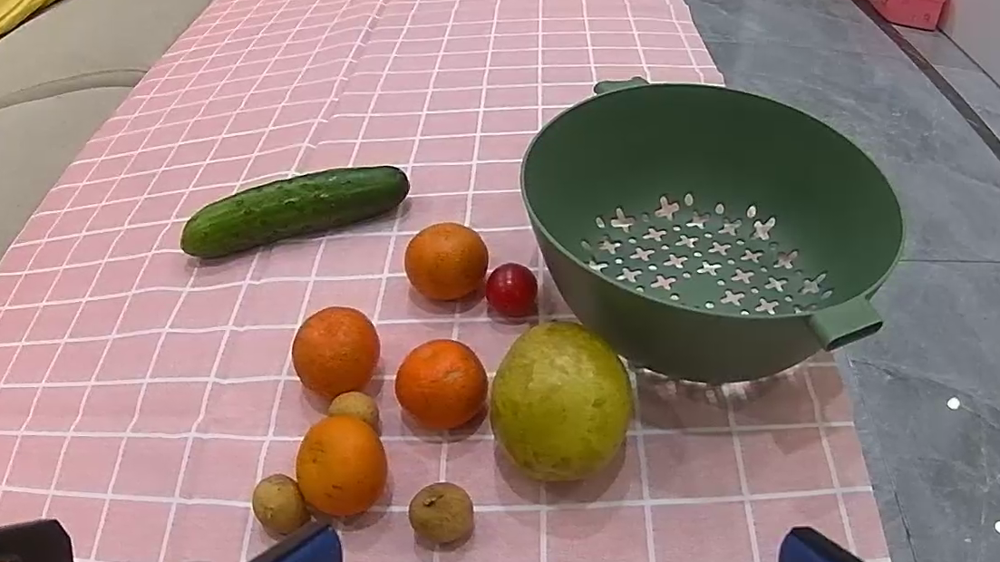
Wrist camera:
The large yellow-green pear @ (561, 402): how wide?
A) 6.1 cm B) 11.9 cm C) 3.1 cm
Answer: A) 6.1 cm
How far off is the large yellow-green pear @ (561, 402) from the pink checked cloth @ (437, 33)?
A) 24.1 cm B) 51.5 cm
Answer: B) 51.5 cm
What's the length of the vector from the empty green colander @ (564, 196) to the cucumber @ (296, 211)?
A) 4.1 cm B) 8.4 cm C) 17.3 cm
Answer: C) 17.3 cm
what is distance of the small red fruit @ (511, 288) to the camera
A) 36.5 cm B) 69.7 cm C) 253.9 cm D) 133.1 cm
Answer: A) 36.5 cm
